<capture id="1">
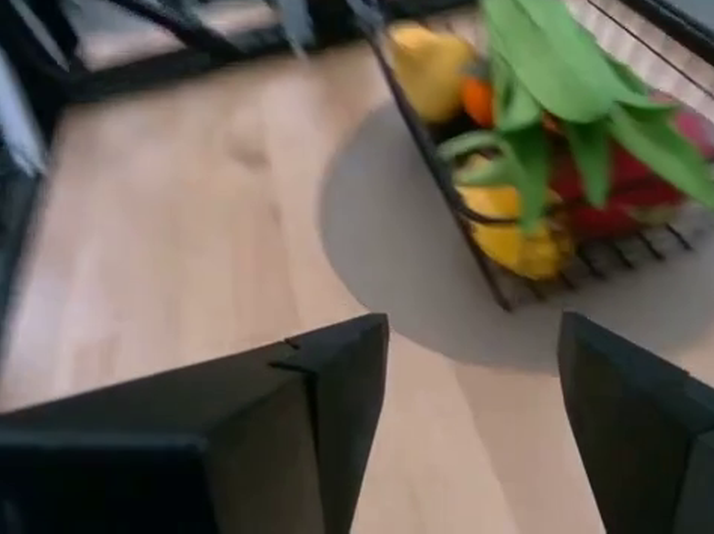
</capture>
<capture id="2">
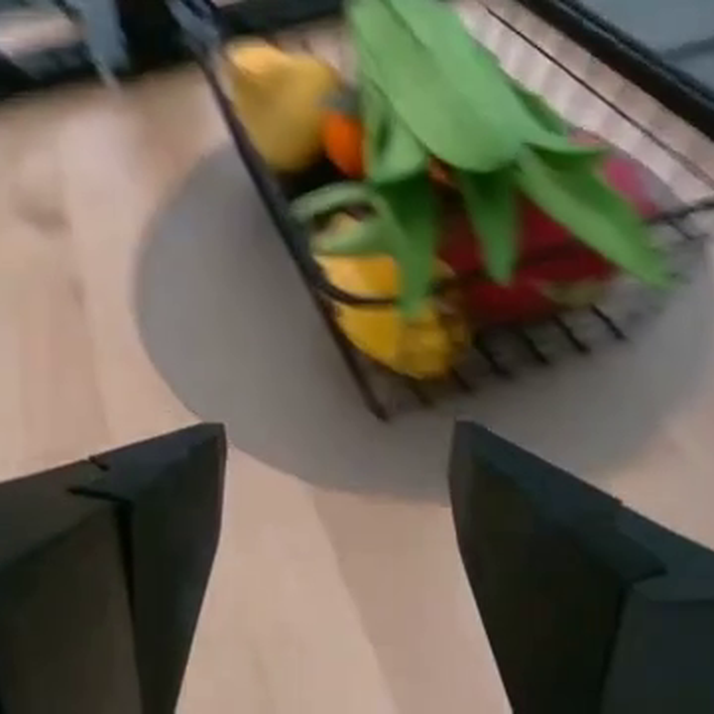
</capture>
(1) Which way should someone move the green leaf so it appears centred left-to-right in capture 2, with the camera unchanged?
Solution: Left.
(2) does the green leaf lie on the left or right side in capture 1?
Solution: Right.
